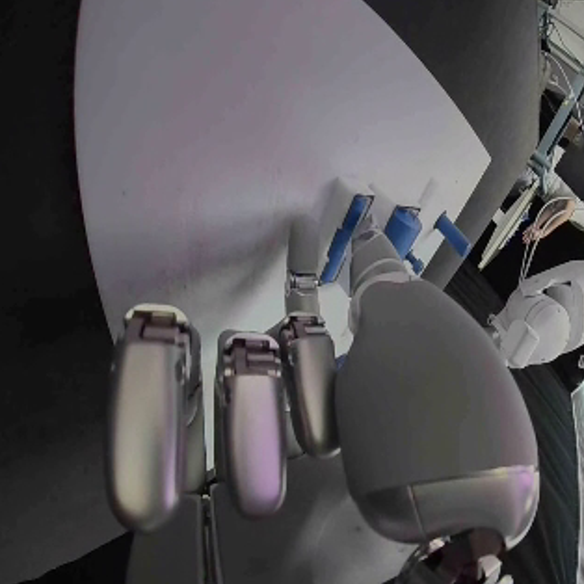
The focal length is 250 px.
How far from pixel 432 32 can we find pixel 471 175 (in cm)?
20.3

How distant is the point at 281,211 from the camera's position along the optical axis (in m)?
0.122

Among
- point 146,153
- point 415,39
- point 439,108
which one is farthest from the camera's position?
point 439,108

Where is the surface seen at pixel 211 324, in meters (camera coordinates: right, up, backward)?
(-0.046, -0.014, -0.140)

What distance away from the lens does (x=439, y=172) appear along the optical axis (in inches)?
7.51

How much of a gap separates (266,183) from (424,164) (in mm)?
138

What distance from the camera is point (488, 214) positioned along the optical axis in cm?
44.9

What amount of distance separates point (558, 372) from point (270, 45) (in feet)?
10.669

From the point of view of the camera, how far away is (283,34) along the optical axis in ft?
0.231

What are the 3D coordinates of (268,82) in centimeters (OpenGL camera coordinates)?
(-1.0, 6.0, -8.0)

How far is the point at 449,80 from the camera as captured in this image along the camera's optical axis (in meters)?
0.128

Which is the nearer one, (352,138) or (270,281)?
(352,138)

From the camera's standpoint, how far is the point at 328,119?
0.103 metres

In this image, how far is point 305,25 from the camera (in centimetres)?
7.2

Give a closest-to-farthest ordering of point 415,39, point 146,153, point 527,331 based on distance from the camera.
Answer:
point 146,153 < point 415,39 < point 527,331

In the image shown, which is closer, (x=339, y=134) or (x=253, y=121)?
(x=253, y=121)

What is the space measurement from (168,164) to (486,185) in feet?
1.469

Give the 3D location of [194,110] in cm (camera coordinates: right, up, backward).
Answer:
(-3.3, 4.7, -7.2)

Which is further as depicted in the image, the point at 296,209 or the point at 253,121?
the point at 296,209

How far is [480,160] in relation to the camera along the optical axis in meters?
0.238

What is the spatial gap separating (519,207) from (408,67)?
5.609ft

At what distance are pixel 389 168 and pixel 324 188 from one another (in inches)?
2.15

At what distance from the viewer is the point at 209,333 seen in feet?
0.471
